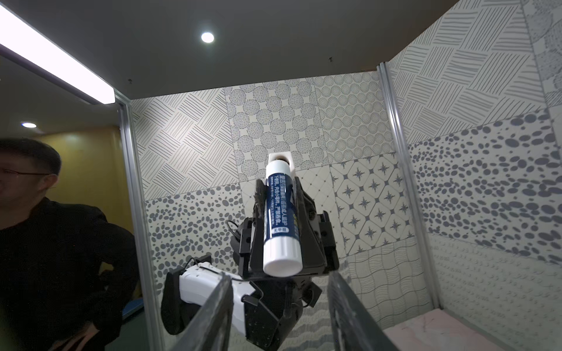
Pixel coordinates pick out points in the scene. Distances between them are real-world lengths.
Could you work out the distance between point (485, 296) and point (319, 103)?
804 mm
How much is the distance from point (147, 158) to point (452, 19)?
1018 mm
I'm wondering how far point (146, 188) is from point (340, 81).
809 mm
